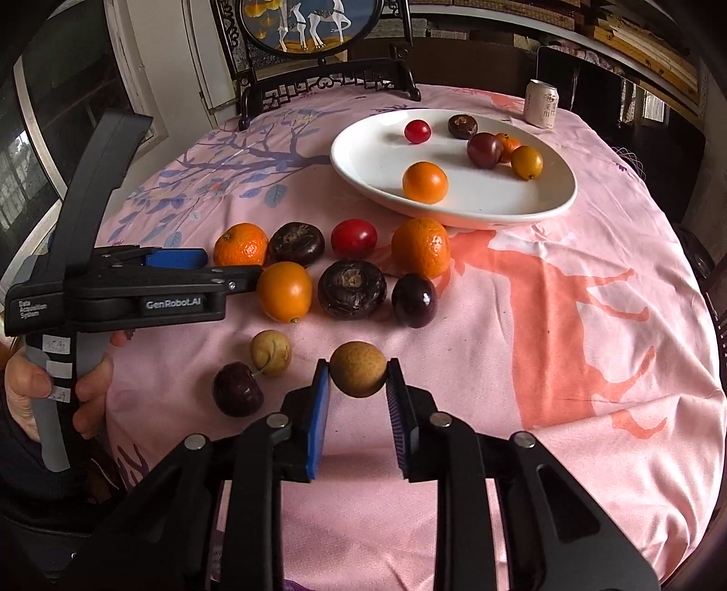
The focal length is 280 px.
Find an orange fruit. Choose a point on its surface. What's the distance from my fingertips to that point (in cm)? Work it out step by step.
Where the fingertips would meet: pixel (361, 373), depth ≈ 12.9 cm
Orange fruit: pixel (420, 242), depth ≈ 16.2 cm
Forward = object depth - fingertip depth = 16.2 - 12.9 = 3.3 cm
Right of the fingertips ≈ 3.5 cm
Down from the fingertips ≈ -6.8 cm
Distance = √(forward² + right² + down²) = √(3.3² + 3.5² + (-6.8)²) = 8.3 cm
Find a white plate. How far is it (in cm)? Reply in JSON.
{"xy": [372, 152], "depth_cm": 28.7}
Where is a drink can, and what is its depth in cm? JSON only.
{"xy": [541, 97], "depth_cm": 31.8}
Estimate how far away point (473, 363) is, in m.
0.146
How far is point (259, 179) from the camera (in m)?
0.300
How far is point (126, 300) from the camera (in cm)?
9.2
